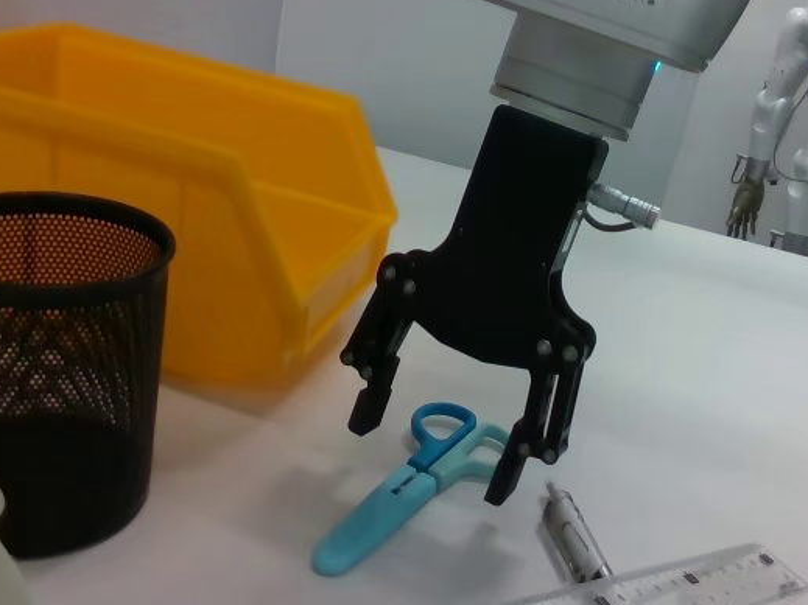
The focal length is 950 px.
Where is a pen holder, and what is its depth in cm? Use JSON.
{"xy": [59, 356], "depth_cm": 30.2}
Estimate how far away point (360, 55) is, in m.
0.888
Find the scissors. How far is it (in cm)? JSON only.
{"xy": [394, 493], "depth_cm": 38.6}
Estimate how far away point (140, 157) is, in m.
0.404
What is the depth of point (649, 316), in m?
0.623
